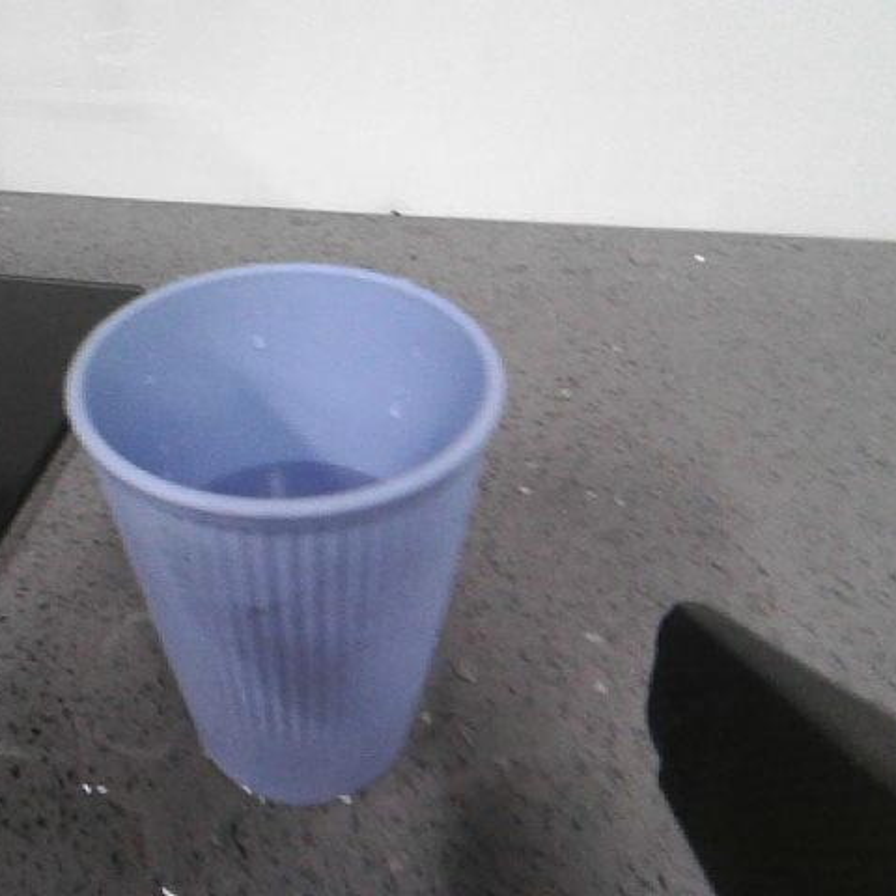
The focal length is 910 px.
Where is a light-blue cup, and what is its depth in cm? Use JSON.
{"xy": [284, 424], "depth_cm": 22.8}
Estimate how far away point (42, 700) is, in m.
0.242
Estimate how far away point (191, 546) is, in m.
0.154
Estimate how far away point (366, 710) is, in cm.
19.3
